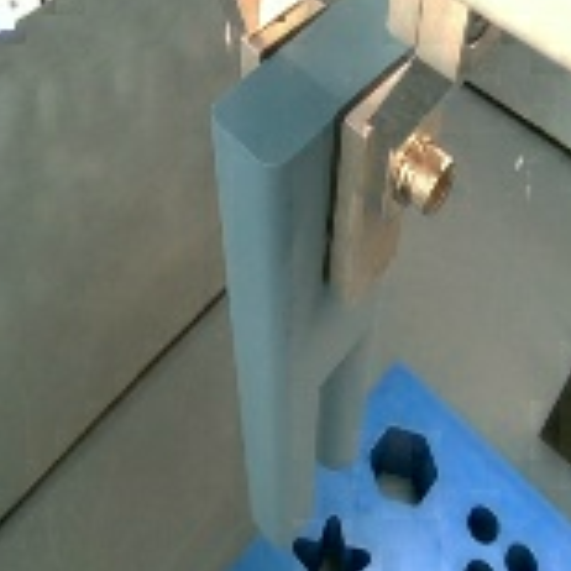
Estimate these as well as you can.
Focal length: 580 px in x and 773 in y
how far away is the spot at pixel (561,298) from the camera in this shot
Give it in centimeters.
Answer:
49.4 cm
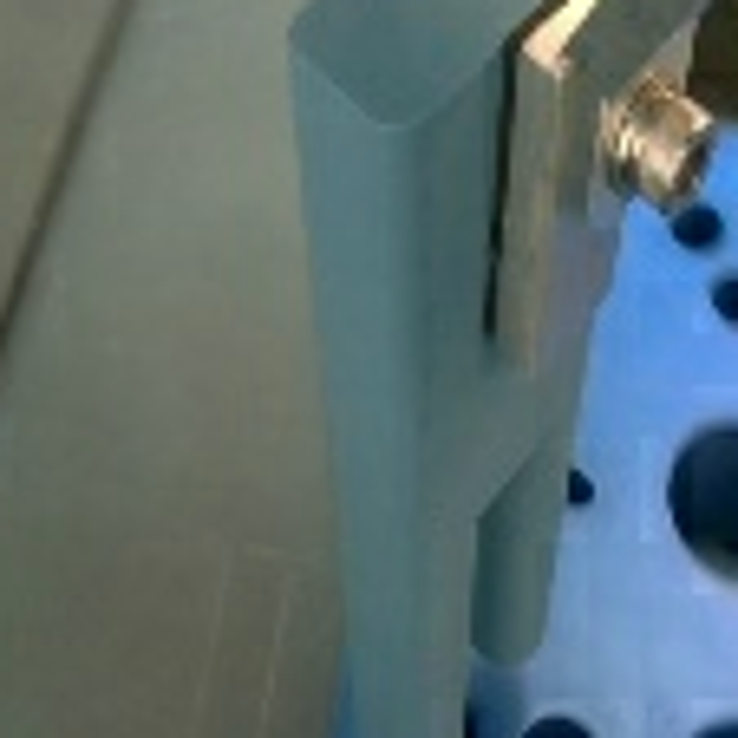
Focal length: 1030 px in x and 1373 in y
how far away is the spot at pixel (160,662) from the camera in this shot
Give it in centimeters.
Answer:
32.6 cm
